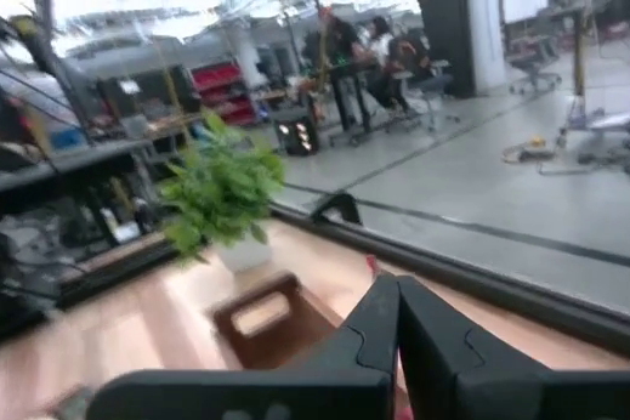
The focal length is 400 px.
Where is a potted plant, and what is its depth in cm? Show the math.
Location: (223, 183)
Edge pixels: (164, 181), (271, 199)
Span in the image = √((271 − 164)² + (199 − 181)²) = 109 px
Actual span ≈ 12.7 cm
Depth = focal length × actual span ÷ span in the image = 400 × 12.7 ÷ 109 = 46.6 cm
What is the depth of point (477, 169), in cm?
306.9
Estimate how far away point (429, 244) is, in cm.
218.9
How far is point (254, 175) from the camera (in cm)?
44.8
